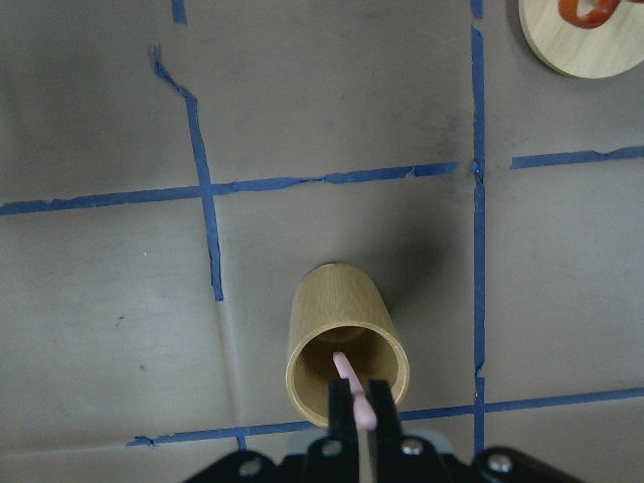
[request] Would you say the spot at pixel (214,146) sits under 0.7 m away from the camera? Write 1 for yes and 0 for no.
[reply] 1
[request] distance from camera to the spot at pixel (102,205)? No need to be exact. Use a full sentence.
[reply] In this image, the depth of the spot at pixel (102,205) is roughly 0.40 m.
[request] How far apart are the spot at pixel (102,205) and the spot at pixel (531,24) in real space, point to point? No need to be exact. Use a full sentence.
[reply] A string stretched from the spot at pixel (102,205) to the spot at pixel (531,24) would measure 0.38 m.
